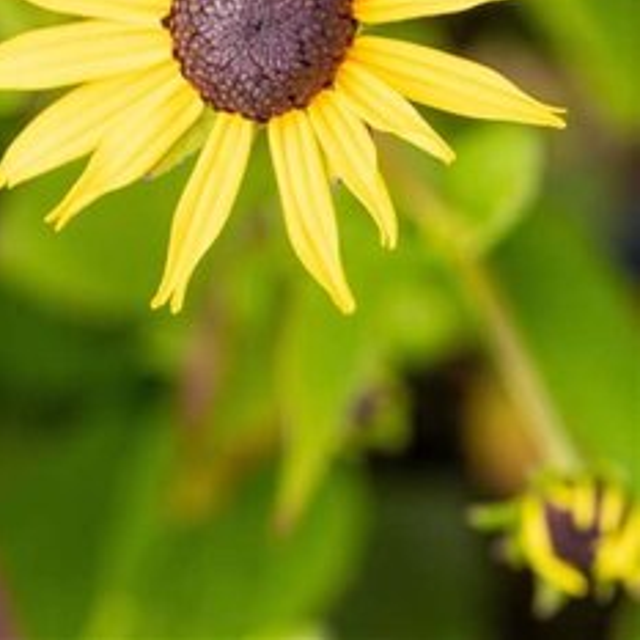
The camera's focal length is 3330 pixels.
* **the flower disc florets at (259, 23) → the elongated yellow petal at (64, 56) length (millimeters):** 19
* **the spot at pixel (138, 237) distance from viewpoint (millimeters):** 442
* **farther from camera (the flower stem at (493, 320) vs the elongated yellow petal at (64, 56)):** flower stem
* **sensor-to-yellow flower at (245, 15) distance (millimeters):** 313
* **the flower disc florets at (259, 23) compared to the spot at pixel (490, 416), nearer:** flower disc florets at (259, 23)
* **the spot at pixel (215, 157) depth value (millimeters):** 308
